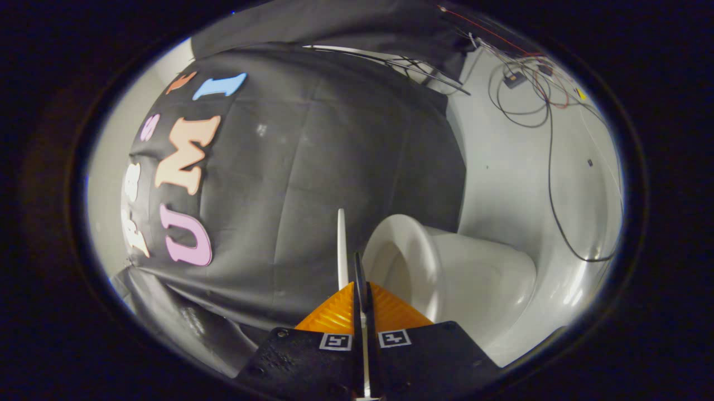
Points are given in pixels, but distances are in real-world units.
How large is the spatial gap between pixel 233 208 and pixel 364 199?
0.452 meters

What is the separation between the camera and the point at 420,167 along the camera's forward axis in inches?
22.19

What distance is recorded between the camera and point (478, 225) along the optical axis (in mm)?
475

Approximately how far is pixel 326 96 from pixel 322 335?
0.663m

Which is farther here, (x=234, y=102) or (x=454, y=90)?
(x=454, y=90)

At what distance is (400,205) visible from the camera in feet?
1.832

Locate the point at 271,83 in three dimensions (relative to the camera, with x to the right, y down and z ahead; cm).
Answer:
(-35.2, -53.4, 46.8)

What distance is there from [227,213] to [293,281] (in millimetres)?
361

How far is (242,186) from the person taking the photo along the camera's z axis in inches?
19.62

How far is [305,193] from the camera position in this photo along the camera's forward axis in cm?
51.9

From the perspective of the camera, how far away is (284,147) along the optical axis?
50.0 cm

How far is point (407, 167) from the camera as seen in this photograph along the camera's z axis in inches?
21.87

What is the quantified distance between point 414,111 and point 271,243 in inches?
28.85

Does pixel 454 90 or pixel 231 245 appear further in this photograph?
pixel 454 90

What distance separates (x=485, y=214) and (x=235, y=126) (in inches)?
36.07

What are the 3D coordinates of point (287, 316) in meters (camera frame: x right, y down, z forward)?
(-0.298, 0.515, 0.531)

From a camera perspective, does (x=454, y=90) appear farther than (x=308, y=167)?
Yes

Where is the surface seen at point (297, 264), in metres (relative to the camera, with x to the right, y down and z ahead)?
(-0.215, 0.232, 0.535)

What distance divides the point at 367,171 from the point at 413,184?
0.157 meters

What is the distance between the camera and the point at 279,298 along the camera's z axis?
1.768 ft

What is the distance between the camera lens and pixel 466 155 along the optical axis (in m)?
0.602
